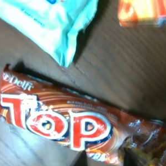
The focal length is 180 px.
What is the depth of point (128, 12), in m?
0.118
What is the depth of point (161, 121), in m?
0.153
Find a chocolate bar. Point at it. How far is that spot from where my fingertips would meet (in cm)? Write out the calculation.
Where the fingertips would meet: pixel (100, 164), depth: about 9.5 cm
Chocolate bar: pixel (58, 124), depth: about 13.8 cm
Forward = object depth - fingertip depth = 13.8 - 9.5 = 4.3 cm
Right of the fingertips: about -3.2 cm
Down from the fingertips: about -1.5 cm
Straight-line distance = sqrt(forward^2 + right^2 + down^2) = sqrt(4.3^2 + (-3.2)^2 + (-1.5)^2) = 5.6 cm
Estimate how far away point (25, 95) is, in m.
0.138
